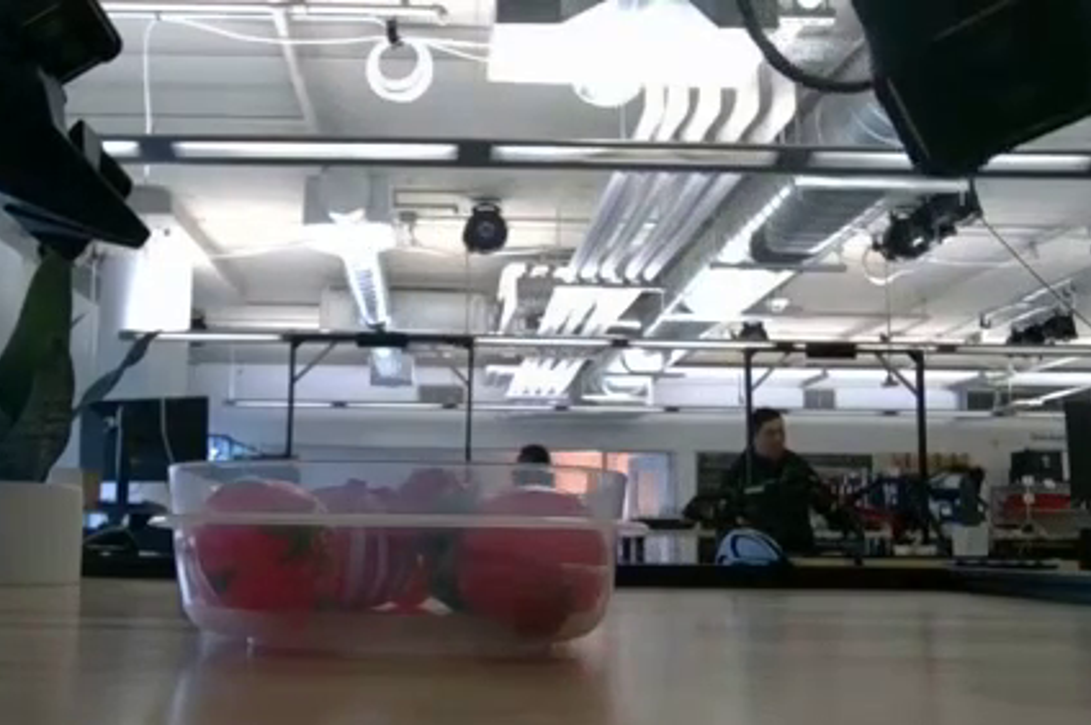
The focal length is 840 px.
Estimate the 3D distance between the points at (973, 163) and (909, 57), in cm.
4.4
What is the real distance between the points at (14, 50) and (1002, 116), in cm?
40.0
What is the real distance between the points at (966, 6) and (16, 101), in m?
0.354
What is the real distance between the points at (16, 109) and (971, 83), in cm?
36.0
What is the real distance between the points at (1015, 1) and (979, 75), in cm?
2.0
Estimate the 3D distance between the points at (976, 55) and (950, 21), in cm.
1.2
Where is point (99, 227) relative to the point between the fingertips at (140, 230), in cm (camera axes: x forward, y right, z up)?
-0.3, -1.8, 0.0
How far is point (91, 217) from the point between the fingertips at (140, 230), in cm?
2.1
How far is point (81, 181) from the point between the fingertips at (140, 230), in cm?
3.2
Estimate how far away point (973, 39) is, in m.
0.191
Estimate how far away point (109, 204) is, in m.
0.381
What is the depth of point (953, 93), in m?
0.204
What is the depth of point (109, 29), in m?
0.416
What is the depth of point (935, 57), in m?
0.196
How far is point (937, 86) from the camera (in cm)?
20.3
